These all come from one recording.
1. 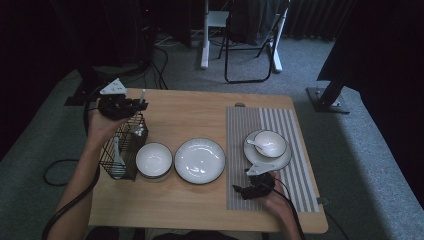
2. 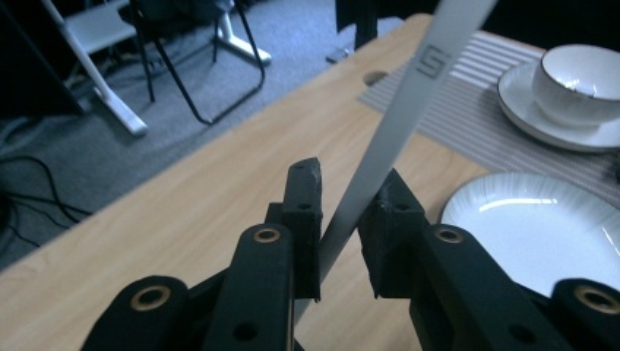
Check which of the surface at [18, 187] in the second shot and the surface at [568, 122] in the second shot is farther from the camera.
the surface at [18, 187] in the second shot
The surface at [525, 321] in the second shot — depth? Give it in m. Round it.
approximately 0.05 meters
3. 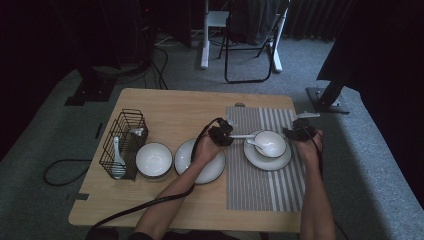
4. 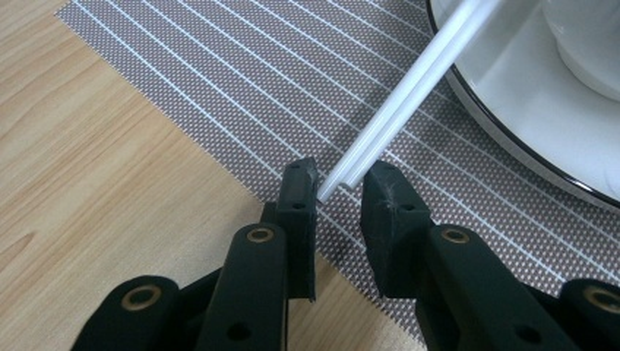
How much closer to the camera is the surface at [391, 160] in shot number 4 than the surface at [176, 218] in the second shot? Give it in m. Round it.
0.23 meters
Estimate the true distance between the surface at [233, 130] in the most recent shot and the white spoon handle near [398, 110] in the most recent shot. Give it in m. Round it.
approximately 0.08 meters
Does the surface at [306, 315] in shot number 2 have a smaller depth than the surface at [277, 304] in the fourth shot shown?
no
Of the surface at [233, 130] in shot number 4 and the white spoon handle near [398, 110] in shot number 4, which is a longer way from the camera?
the surface at [233, 130] in shot number 4
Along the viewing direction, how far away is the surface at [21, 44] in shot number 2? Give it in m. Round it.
approximately 1.10 meters
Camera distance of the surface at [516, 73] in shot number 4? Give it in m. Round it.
approximately 0.14 meters
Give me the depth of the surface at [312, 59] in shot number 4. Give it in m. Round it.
approximately 0.15 meters
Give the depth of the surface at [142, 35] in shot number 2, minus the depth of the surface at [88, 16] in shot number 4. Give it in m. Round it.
1.06 meters
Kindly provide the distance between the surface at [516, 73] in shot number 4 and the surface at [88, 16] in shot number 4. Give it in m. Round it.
approximately 0.22 meters
